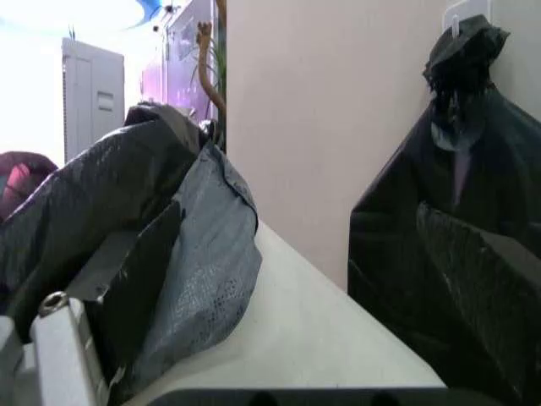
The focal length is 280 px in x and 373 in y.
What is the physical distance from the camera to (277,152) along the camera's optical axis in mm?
634

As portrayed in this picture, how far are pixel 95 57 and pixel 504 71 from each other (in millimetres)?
1929

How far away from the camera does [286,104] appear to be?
1.994 feet

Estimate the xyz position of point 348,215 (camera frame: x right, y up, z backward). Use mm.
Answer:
(143, -12, -482)

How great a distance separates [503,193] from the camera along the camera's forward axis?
0.299 meters

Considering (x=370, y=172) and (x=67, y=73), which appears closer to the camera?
(x=370, y=172)

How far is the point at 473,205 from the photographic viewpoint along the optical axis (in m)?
0.320

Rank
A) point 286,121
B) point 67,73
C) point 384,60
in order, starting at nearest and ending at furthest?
point 384,60
point 286,121
point 67,73

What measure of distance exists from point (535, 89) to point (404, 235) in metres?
0.183

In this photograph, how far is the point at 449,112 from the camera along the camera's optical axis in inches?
13.34

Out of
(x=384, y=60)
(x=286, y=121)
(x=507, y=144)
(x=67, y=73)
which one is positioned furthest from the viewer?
(x=67, y=73)

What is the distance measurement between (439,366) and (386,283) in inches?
3.87

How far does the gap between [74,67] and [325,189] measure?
1704mm

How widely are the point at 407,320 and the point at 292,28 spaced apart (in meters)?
0.479

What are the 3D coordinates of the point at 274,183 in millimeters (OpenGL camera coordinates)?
(17, 39, -642)

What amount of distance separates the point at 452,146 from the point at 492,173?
0.047m

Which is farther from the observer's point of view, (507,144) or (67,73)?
(67,73)

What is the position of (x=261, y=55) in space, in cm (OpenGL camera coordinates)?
(-1.3, 27.9, -67.9)

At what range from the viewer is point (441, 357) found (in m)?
0.344

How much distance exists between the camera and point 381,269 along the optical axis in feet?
1.349

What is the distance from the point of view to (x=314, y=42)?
54.6 cm

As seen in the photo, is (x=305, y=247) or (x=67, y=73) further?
(x=67, y=73)

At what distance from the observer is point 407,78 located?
1.315 feet
